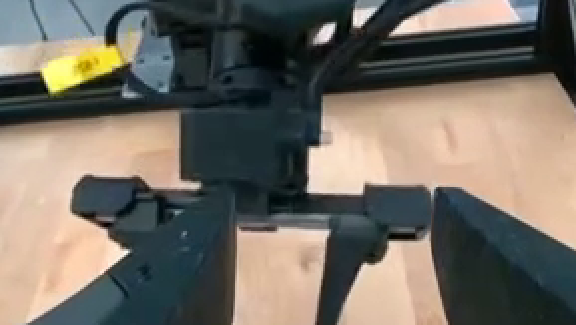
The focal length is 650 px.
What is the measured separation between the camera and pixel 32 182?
614 millimetres

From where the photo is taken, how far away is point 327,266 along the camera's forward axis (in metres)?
0.324

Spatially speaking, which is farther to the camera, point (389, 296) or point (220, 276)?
point (389, 296)

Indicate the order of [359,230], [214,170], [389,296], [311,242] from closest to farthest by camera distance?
[214,170]
[359,230]
[389,296]
[311,242]

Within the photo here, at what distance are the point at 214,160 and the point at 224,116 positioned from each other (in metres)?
0.020

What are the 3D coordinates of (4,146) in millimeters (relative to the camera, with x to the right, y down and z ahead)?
(-294, -17, 663)

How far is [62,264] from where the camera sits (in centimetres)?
52.9

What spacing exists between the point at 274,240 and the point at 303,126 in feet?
0.823

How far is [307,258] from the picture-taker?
505mm

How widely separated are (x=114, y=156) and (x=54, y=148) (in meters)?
0.072

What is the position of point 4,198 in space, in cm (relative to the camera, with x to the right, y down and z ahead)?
(-26.5, 3.3, 60.0)

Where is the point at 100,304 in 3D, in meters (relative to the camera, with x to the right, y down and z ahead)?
(-0.019, 0.015, 0.067)

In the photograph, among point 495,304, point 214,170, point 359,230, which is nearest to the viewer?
point 495,304

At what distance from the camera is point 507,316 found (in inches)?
3.14

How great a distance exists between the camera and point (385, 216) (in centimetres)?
31.6

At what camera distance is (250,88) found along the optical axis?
0.308 metres

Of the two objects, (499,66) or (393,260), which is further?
(499,66)

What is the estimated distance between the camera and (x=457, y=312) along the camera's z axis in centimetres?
9.6

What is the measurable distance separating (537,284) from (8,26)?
320.5 centimetres

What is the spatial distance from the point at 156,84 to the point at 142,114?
0.036m

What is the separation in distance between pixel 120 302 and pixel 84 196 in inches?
11.10

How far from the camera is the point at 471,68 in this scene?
26.09 inches

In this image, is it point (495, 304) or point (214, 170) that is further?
point (214, 170)
